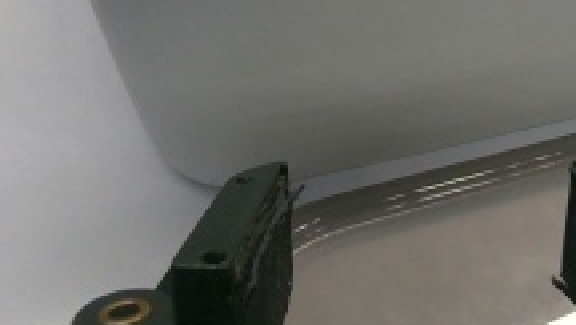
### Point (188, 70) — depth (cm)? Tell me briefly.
About 13.4 centimetres.

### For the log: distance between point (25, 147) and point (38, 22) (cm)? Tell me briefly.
My estimate is 6.4 centimetres.

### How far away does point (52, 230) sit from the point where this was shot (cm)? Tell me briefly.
16.9 centimetres.

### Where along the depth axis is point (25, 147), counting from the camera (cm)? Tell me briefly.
Around 18.9 centimetres.

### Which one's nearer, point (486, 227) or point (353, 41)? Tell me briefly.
Point (353, 41), it seems.

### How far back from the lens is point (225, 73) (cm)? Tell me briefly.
It's roughly 13.4 centimetres from the lens.

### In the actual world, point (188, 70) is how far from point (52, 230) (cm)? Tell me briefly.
Just about 6.8 centimetres.

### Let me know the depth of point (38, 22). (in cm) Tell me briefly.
Approximately 23.0 centimetres.

